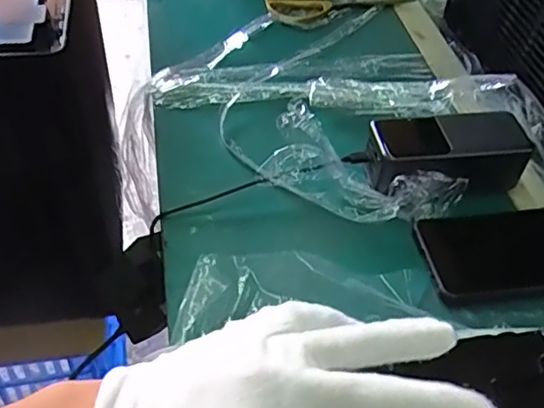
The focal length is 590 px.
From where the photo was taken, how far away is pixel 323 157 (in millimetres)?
497

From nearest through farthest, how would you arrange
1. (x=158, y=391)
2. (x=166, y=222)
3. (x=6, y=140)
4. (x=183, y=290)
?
(x=158, y=391)
(x=183, y=290)
(x=166, y=222)
(x=6, y=140)

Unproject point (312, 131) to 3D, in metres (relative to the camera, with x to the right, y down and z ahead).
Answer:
(0.034, -0.060, 0.488)

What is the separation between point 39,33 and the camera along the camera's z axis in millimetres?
523

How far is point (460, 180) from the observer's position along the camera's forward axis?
0.489 m

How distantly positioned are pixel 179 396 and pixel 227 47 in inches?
18.41

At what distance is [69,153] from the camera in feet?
2.897

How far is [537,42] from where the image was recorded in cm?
57.4

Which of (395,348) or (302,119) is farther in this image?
(302,119)

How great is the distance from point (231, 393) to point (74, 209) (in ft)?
2.628

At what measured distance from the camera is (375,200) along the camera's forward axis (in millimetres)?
490

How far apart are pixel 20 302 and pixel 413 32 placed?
808mm

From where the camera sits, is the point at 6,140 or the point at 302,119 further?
the point at 6,140

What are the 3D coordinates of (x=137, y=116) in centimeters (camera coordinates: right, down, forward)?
(-13.7, -8.9, 59.5)

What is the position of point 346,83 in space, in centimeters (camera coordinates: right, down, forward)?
(7.6, -12.2, 59.6)

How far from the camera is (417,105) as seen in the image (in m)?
0.573

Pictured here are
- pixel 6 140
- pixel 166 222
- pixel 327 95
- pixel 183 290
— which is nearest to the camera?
pixel 183 290

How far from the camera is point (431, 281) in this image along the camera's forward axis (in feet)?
1.452

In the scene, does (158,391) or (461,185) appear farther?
(461,185)

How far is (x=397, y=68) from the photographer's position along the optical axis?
0.638m

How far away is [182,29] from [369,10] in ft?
0.760

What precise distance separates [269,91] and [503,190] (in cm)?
24.1

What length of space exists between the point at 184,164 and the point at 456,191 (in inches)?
9.39
